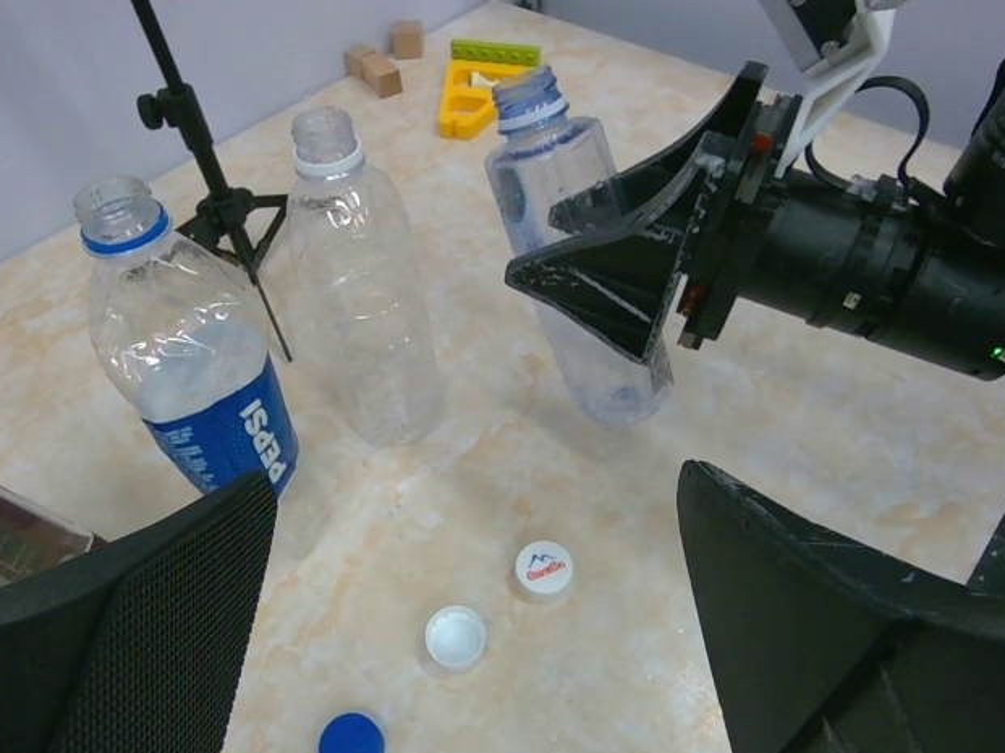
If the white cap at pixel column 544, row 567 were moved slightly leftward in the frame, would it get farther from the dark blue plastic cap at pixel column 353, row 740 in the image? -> no
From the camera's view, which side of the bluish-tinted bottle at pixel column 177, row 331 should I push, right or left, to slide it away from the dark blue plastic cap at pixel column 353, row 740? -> right
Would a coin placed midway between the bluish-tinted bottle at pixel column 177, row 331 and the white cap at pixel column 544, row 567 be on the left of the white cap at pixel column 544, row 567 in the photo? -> yes
